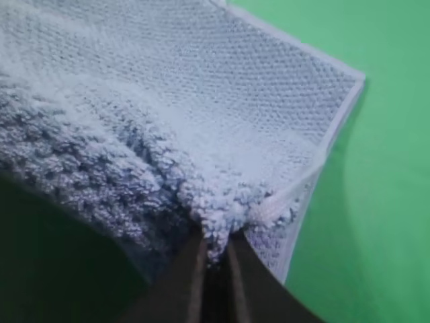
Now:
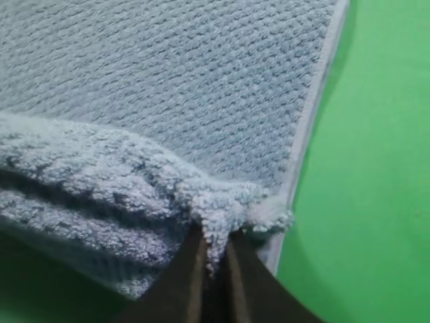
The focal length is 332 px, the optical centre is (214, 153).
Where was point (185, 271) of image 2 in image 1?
on the gripper
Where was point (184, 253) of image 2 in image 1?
on the gripper
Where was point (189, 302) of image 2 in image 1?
on the gripper
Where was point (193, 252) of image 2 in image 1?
on the gripper
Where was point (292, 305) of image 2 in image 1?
on the gripper
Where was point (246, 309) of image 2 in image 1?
on the gripper
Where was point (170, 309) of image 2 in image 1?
on the gripper
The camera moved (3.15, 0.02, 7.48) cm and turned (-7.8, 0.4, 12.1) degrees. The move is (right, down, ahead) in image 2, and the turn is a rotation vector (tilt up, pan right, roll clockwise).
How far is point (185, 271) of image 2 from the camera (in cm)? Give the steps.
In image 1: it moves with the camera, so can't triangulate
Depth ≈ 8.6 cm
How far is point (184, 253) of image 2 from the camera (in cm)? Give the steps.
In image 1: it moves with the camera, so can't triangulate
Depth ≈ 9.5 cm
